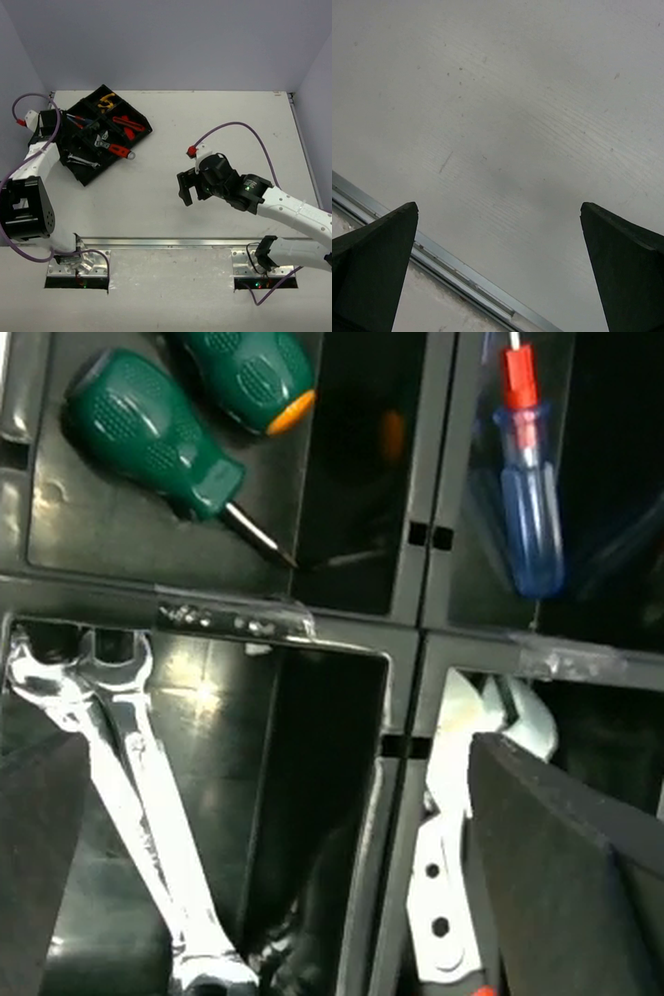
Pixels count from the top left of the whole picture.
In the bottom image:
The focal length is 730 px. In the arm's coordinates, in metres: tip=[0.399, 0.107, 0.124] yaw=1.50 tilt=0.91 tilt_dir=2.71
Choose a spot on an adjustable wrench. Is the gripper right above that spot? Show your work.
Adjustable wrench: at (458, 954)
Where the gripper would land: (152, 697)
Offset right in the picture ≈ 0.100 m
Offset up in the picture ≈ -0.094 m
Picture right, in the arm's axes = (cos(yaw), sin(yaw)) = (cos(1.50), sin(1.50)) = (0.071, 0.997)
Picture up, in the arm's axes = (-sin(yaw), cos(yaw)) = (-0.997, 0.071)
Move = offset right · picture right + offset up · picture up = 0.100 · (0.071, 0.997) + (-0.094) · (-0.997, 0.071) = (0.101, 0.093) m
Goal = tip + move = (0.399, 0.107) + (0.101, 0.093) = (0.500, 0.200) m
Length of the move = √(0.101² + 0.093²) = 0.137 m
Lined up (within 0.02 m)? 0.137 ≥ 0.02, so no
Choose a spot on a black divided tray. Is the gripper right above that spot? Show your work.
Black divided tray: at (423, 632)
Where the gripper would land: (152, 697)
Offset right in the picture ≈ 0.062 m
Offset up in the picture ≈ 0.023 m
Picture right, in the arm's axes = (cos(yaw), sin(yaw)) = (cos(1.50), sin(1.50)) = (0.071, 0.997)
Picture up, in the arm's axes = (-sin(yaw), cos(yaw)) = (-0.997, 0.071)
Move = offset right · picture right + offset up · picture up = 0.062 · (0.071, 0.997) + 0.023 · (-0.997, 0.071) = (-0.019, 0.063) m
Goal = tip + move = (0.399, 0.107) + (-0.019, 0.063) = (0.380, 0.170) m
Length of the move = √((-0.019)² + 0.063²) = 0.066 m
Lined up (within 0.02 m)? 0.066 ≥ 0.02, so no
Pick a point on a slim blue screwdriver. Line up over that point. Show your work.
Slim blue screwdriver: at (525, 493)
Where the gripper would land: (152, 697)
Offset right in the picture ≈ 0.146 m
Offset up in the picture ≈ 0.078 m
Picture right, in the arm's axes = (cos(yaw), sin(yaw)) = (cos(1.50), sin(1.50)) = (0.071, 0.997)
Picture up, in the arm's axes = (-sin(yaw), cos(yaw)) = (-0.997, 0.071)
Move = offset right · picture right + offset up · picture up = 0.146 · (0.071, 0.997) + 0.078 · (-0.997, 0.071) = (-0.067, 0.151) m
Goal = tip + move = (0.399, 0.107) + (-0.067, 0.151) = (0.332, 0.258) m
Length of the move = √((-0.067)² + 0.151²) = 0.165 m
Lined up before moving (within 0.02 m)? 0.165 ≥ 0.02, so no
